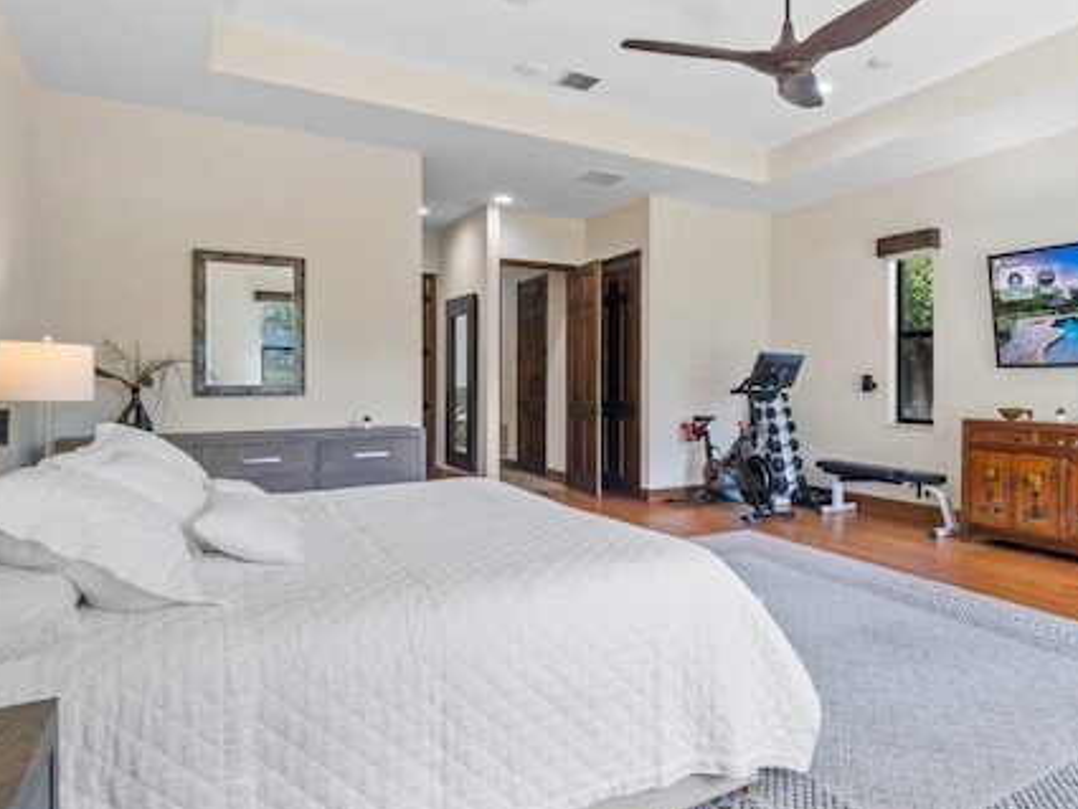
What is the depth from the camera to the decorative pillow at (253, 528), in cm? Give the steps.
Opposite edges: (194, 518), (303, 558)
Real size parallel to the image plane ≈ 31.0 cm
Size in the image = sqrt((303 - 194)^2 + (558 - 518)^2) = 116 px
Focal length ≈ 710 px
Distance = focal length * real size / size in the image = 710 * 31.0 / 116 = 189.7 cm
